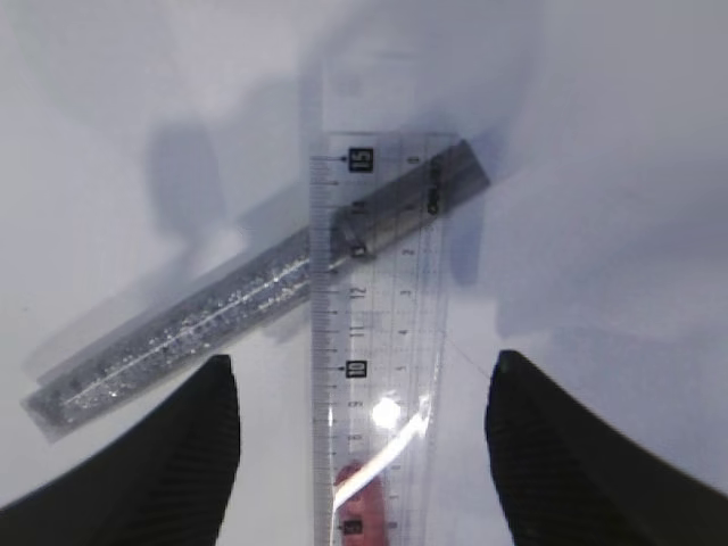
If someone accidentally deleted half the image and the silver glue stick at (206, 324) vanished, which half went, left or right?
left
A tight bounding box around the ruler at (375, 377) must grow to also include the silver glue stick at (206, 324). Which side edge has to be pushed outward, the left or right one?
left
